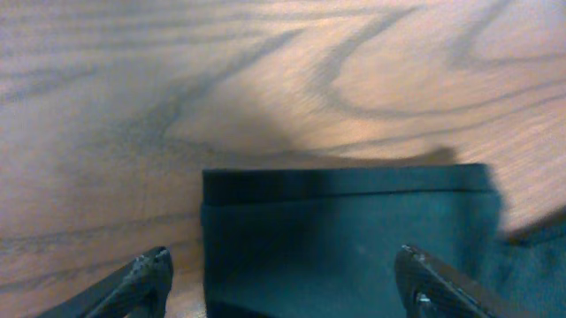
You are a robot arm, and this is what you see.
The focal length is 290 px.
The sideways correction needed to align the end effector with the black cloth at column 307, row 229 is 0.011 m right.
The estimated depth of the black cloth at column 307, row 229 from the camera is 0.136 m.
